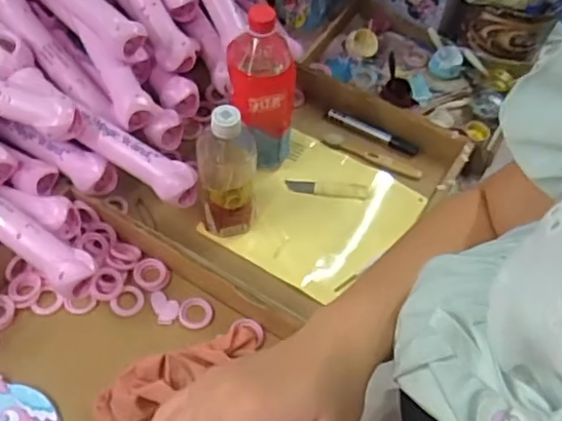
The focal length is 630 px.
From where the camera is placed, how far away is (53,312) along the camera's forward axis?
693mm

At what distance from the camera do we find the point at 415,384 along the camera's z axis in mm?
315

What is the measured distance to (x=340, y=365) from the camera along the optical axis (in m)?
0.321

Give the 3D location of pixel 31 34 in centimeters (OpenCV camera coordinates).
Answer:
(-31.2, -22.1, 77.5)

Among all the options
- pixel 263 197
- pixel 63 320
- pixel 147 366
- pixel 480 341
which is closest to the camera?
pixel 480 341

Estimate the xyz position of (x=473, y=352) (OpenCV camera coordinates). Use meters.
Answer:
(0.072, 0.054, 0.243)

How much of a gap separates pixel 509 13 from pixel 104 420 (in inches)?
28.85

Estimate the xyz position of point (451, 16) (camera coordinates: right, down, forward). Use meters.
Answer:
(0.243, -0.277, 0.916)

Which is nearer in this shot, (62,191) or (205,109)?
(62,191)

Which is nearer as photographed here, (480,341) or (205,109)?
(480,341)

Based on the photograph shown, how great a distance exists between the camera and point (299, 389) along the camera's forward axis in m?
0.301

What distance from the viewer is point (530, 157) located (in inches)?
12.03

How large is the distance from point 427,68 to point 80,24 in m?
0.502

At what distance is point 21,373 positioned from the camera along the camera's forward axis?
0.649m

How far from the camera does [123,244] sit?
0.741m

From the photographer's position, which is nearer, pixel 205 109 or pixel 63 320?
pixel 63 320

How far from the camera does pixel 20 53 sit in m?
0.741

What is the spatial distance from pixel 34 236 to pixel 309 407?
0.431 metres

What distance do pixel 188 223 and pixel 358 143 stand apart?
253 mm

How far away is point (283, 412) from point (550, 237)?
5.53 inches

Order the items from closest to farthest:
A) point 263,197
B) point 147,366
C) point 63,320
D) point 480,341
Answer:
1. point 480,341
2. point 147,366
3. point 63,320
4. point 263,197

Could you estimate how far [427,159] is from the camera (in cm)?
85.1

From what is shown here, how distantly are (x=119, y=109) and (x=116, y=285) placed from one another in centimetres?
20.6
